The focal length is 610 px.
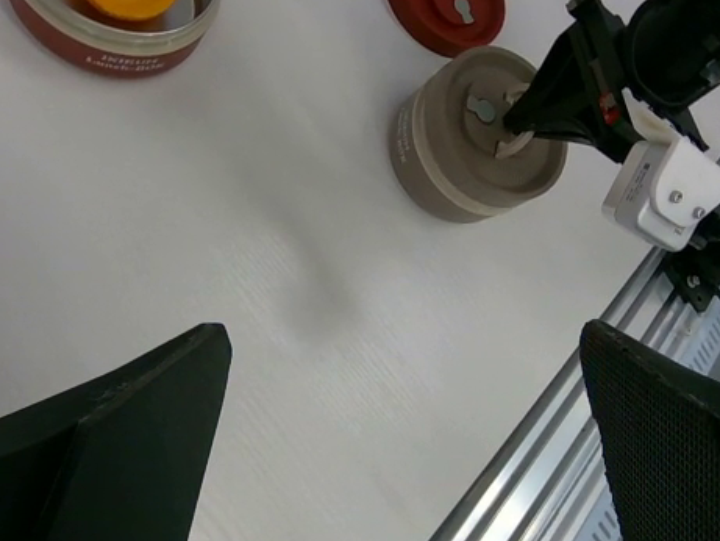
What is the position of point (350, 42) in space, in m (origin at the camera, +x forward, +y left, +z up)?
(0.466, 0.007, 0.175)

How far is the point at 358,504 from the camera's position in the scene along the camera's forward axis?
400 mm

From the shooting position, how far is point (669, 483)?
9.7 centimetres

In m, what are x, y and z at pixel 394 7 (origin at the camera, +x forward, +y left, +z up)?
(0.491, -0.028, 0.214)

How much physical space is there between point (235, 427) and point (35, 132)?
204mm

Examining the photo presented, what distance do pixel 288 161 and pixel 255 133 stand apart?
1.12 inches

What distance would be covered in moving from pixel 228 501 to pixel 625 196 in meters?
0.28

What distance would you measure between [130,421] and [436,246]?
383 millimetres

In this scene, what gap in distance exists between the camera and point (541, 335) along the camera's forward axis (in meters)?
0.50

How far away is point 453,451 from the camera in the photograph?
1.450 feet

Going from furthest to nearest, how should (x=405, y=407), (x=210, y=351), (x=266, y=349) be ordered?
(x=405, y=407) → (x=266, y=349) → (x=210, y=351)

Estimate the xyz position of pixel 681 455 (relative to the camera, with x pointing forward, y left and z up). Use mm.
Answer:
(92, -50, -29)

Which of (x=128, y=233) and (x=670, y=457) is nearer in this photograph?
(x=670, y=457)

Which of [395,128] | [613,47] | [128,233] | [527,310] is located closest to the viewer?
[613,47]

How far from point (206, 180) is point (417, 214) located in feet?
0.53

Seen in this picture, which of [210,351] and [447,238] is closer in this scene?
[210,351]

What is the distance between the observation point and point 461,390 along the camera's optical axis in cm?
45.6

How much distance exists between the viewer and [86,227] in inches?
13.94

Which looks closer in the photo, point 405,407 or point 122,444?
point 122,444

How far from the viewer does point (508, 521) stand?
1.485 feet

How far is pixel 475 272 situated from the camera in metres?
0.48

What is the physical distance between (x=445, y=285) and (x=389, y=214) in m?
0.07

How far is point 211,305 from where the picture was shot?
14.93 inches
